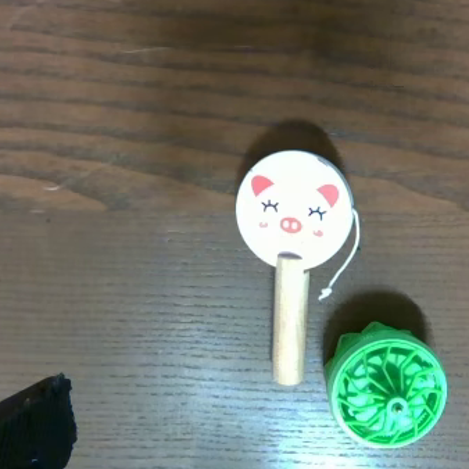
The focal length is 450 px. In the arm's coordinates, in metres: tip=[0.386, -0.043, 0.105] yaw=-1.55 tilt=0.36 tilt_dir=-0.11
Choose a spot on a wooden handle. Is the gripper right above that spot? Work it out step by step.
Wooden handle: pixel (293, 276)
Going straight down, the gripper lands at: (268, 290)
Gap right in the image: about 0.010 m
Gap up in the image: about 0.010 m
Image right, in the arm's axes = (cos(yaw), sin(yaw)) = (cos(-1.55), sin(-1.55)) = (0.021, -1.000)
Image up, in the arm's axes = (-sin(yaw), cos(yaw)) = (1.000, 0.021)
Move = gap right * image right + gap up * image up = 0.010 * (0.021, -1.000) + 0.010 * (1.000, 0.021) = (0.010, -0.010) m
New position = tip + move = (0.386, -0.043) + (0.010, -0.010) = (0.396, -0.053) m
Distance to move = sqrt(0.010^2 + (-0.010)^2) = 0.014 m
Lined up (within 0.02 m)? 0.014 < 0.02, so yes
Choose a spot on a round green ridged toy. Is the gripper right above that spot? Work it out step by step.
Round green ridged toy: pixel (385, 375)
Going straight down, the gripper lands at: (268, 290)
Gap right in the image: about 0.049 m
Gap up in the image: about -0.031 m
Image right, in the arm's axes = (cos(yaw), sin(yaw)) = (cos(-1.55), sin(-1.55)) = (0.021, -1.000)
Image up, in the arm's axes = (-sin(yaw), cos(yaw)) = (1.000, 0.021)
Move = gap right * image right + gap up * image up = 0.049 * (0.021, -1.000) + (-0.031) * (1.000, 0.021) = (-0.030, -0.050) m
New position = tip + move = (0.386, -0.043) + (-0.030, -0.050) = (0.356, -0.093) m
Distance to move = sqrt((-0.030)^2 + (-0.050)^2) = 0.058 m
Lined up (within 0.02 m)? 0.058 >= 0.02, so no
